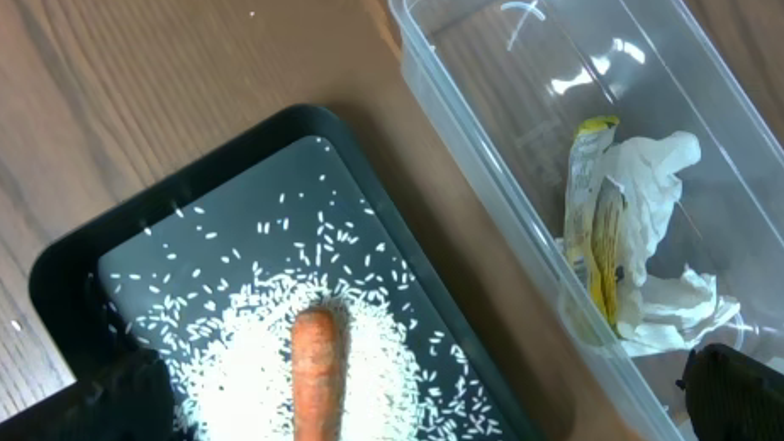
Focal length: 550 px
1. By how much, and which way, is the carrot seen at (316,353) off to the side of the gripper?
A: left 6.0 centimeters
B: right 6.0 centimeters
A
2. If the gripper were to line up with the black tray seen at (75,297), would it shift left or right?
A: right
B: left
B
3. fingertips to the black tray seen at (75,297), forward component along the approach axis only?
A: 18.3 centimeters
B: 33.2 centimeters
A
4. Along the tool's pointing axis, how far past the tip is the carrot seen at (316,353)?
A: 25.8 centimeters
B: 62.0 centimeters
C: 40.0 centimeters
D: 16.6 centimeters
D
